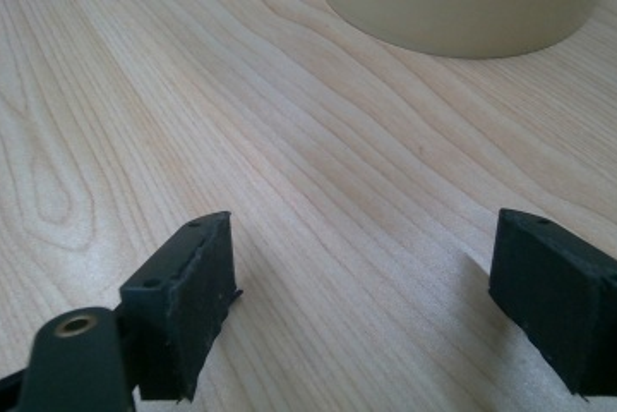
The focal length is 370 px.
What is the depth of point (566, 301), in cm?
6.8
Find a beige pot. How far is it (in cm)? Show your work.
Location: (479, 30)
Edges: (359, 29), (576, 29)
Apparent span = 576 - 359 = 217 px
Actual span ≈ 9.1 cm
Distance = focal length * actual span / apparent span = 370 * 9.1 / 217 = 15.5 cm
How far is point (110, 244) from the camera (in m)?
0.111
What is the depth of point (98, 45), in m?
0.157
